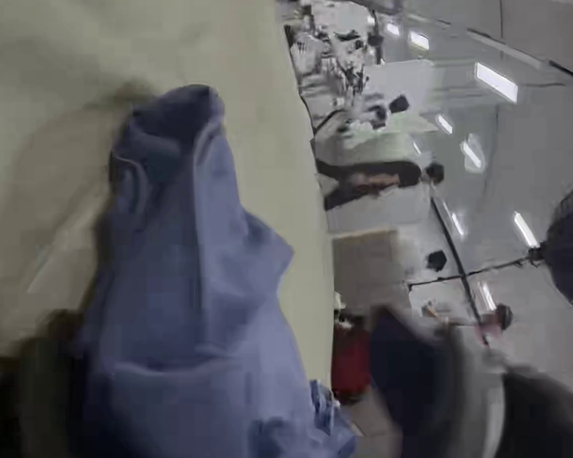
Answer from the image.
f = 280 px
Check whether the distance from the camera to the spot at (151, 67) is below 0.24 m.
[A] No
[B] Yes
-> B
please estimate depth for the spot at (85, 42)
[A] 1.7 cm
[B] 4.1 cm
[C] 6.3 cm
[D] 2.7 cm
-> C
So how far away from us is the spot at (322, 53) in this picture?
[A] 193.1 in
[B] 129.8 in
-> B
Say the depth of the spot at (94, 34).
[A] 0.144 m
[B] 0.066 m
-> B
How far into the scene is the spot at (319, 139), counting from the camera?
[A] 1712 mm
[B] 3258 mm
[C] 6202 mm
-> B
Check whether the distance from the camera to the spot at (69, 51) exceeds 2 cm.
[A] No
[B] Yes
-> B
